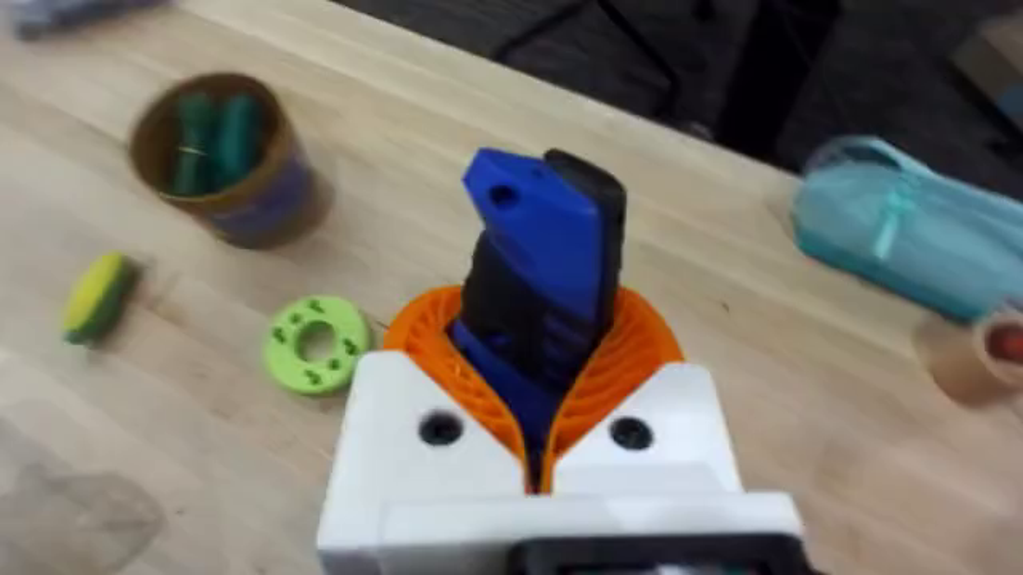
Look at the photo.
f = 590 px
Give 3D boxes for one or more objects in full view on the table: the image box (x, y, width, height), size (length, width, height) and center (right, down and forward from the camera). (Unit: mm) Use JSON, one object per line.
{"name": "green plastic ring", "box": [264, 295, 107, 100], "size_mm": [90, 89, 21], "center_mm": [-175, 53, 532]}
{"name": "yellow and green corn toy", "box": [64, 252, 73, 93], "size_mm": [87, 31, 35], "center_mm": [-387, 13, 554]}
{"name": "brown cup", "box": [129, 72, 189, 176], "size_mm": [133, 126, 120], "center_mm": [-259, -111, 563]}

